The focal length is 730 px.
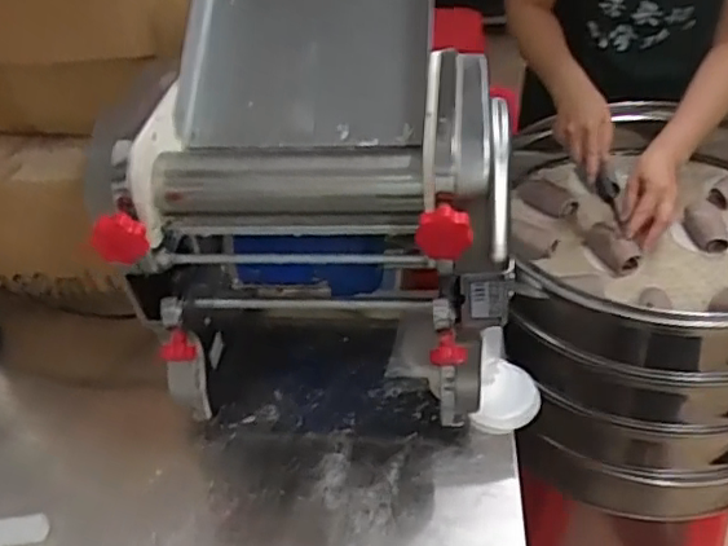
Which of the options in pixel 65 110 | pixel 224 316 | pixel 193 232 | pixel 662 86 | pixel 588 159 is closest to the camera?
pixel 193 232

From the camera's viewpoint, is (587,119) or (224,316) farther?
(587,119)

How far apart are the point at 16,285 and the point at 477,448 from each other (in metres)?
0.668

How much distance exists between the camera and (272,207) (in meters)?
0.642

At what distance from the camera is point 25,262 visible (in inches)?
38.69

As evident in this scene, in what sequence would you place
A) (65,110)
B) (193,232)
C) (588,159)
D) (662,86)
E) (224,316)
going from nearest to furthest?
(193,232) → (224,316) → (65,110) → (588,159) → (662,86)

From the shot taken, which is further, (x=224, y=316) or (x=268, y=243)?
(x=224, y=316)

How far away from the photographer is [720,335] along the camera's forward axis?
79.9 centimetres

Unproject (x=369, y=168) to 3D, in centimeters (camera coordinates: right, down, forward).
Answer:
(0.5, -9.0, 62.9)

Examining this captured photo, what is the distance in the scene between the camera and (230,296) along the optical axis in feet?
2.709

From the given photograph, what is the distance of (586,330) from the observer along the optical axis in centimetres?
87.3

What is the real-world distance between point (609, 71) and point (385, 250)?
2.200 feet

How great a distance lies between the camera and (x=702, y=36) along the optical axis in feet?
3.569

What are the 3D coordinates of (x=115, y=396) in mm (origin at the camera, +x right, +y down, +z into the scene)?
(-392, 195, 1173)

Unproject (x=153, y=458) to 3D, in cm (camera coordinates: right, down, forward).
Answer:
(-34.4, 30.4, 121.2)

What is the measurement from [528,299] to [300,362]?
302 millimetres

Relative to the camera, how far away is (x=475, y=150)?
621 millimetres

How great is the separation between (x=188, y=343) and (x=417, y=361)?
276 millimetres

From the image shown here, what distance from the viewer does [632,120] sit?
1163 millimetres

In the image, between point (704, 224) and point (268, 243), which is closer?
point (268, 243)

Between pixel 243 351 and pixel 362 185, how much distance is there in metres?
0.344

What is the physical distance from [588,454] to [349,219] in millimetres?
558

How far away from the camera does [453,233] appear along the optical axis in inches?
22.20
